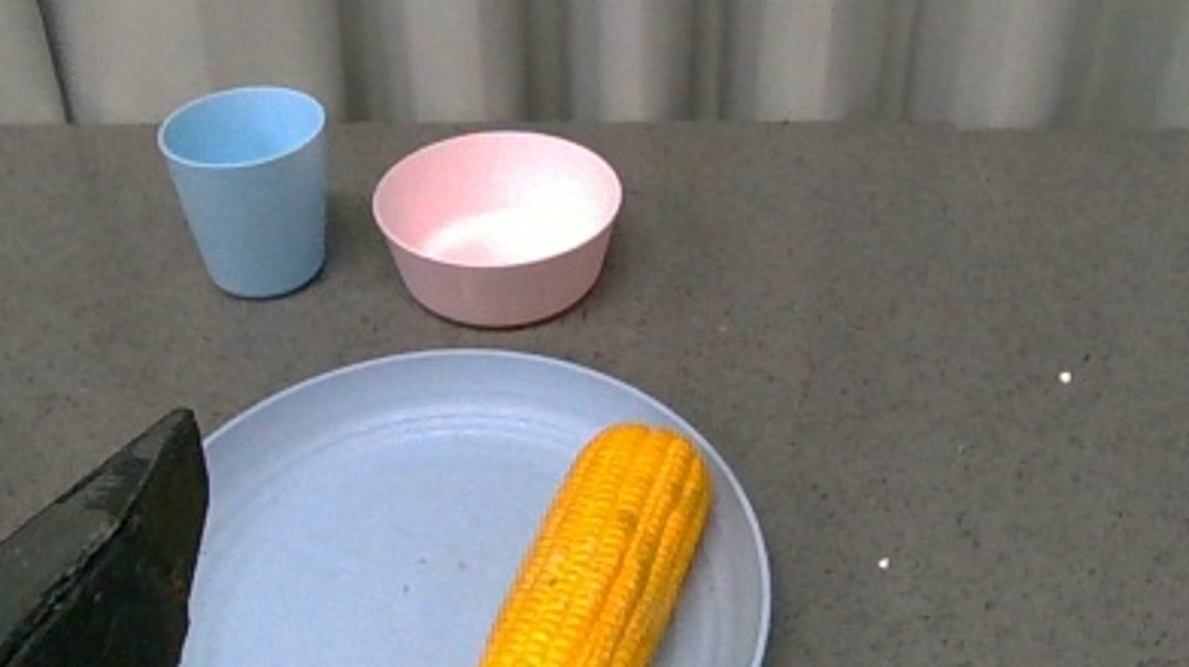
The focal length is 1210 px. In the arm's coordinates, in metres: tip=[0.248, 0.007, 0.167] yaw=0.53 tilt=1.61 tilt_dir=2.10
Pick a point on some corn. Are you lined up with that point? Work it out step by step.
Corn: at (592, 595)
Where the gripper would land, going straight down: below the picture
Gap right in the picture: about -0.011 m
Gap up in the picture: about 0.189 m
Picture right, in the arm's axes = (cos(yaw), sin(yaw)) = (cos(0.53), sin(0.53)) = (0.863, 0.506)
Picture up, in the arm's axes = (-sin(yaw), cos(yaw)) = (-0.506, 0.863)
Move = gap right * picture right + gap up * picture up = -0.011 * (0.863, 0.506) + 0.189 * (-0.506, 0.863) = (-0.105, 0.158) m
New position = tip + move = (0.248, 0.007) + (-0.105, 0.158) = (0.143, 0.165) m
Length of the move = sqrt((-0.105)^2 + 0.158^2) = 0.190 m
Lined up (within 0.02 m)? 0.190 >= 0.02, so no
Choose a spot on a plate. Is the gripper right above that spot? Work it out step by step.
Plate: at (383, 489)
Where the gripper would land, going straight down: below the picture
Gap right in the picture: about -0.092 m
Gap up in the picture: about 0.276 m
Picture right, in the arm's axes = (cos(yaw), sin(yaw)) = (cos(0.53), sin(0.53)) = (0.863, 0.506)
Picture up, in the arm's axes = (-sin(yaw), cos(yaw)) = (-0.506, 0.863)
Move = gap right * picture right + gap up * picture up = -0.092 * (0.863, 0.506) + 0.276 * (-0.506, 0.863) = (-0.219, 0.192) m
New position = tip + move = (0.248, 0.007) + (-0.219, 0.192) = (0.029, 0.199) m
Length of the move = sqrt((-0.219)^2 + 0.192^2) = 0.291 m
Lined up (within 0.02 m)? 0.291 >= 0.02, so no
